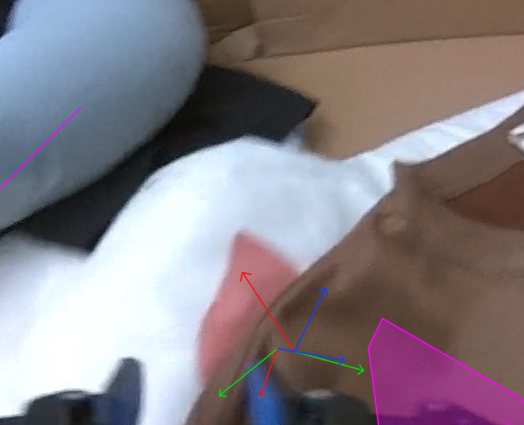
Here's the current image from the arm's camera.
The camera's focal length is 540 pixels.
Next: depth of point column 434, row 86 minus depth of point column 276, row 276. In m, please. roughly 0.170 metres
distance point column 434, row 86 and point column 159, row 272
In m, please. roughly 0.263 metres
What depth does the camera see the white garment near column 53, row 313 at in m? roughly 0.187 metres
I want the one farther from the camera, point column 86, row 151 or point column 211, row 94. point column 211, row 94
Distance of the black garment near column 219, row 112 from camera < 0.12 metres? no
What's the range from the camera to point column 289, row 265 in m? roughly 0.199 metres
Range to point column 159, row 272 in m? roughly 0.191 metres
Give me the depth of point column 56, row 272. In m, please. roughly 0.197 metres
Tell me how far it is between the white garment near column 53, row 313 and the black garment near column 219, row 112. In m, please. roughly 0.141 metres
